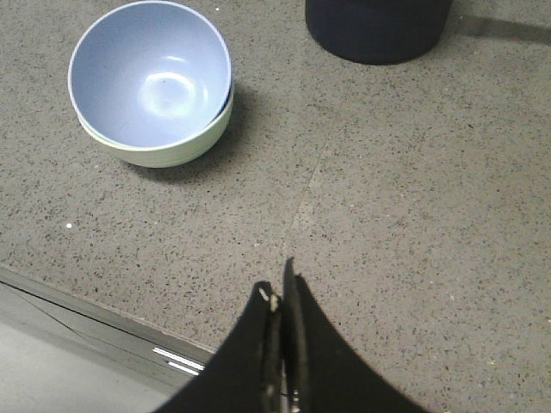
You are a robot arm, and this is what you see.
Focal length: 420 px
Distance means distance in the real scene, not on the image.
Straight-line distance, the spot at pixel (x=464, y=227) to the spot at pixel (x=30, y=367): 109 cm.
In the depth comparison of the spot at pixel (x=21, y=244) and the spot at pixel (x=42, y=91), the closer one is the spot at pixel (x=21, y=244).
Along the camera's viewing axis, the spot at pixel (x=464, y=227) is 34 cm out.
The direct distance between the spot at pixel (x=257, y=52) and the spot at pixel (x=180, y=242) works out to 24 cm.
Of the spot at pixel (x=30, y=367) and the spot at pixel (x=257, y=52), the one in front from the camera's view is the spot at pixel (x=257, y=52).
From the look of it, the spot at pixel (x=209, y=89) is 39 cm from the camera.
